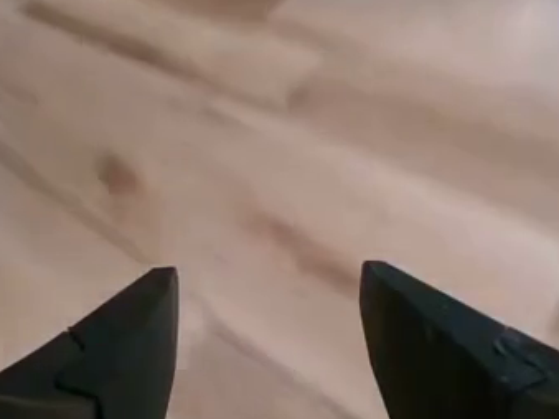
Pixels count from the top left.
Of the point at column 500, row 335 and the point at column 17, row 254, which is a longer way from the camera? Answer: That's the point at column 17, row 254.
Measure the straight-line distance from the point at column 294, row 400 to the point at column 149, row 263. Answer: Roughly 9.1 cm in a straight line.
Which of the point at column 294, row 400 and the point at column 291, row 198 is at the greater distance from the camera? Answer: The point at column 291, row 198, by depth.
Camera distance of the point at column 5, row 307? Answer: 25.3 cm.
How far from the camera would you say the point at column 150, row 388 is? Answer: Roughly 8.1 cm.
The point at column 149, row 263 — depth? Answer: Somewhere near 23.7 cm.
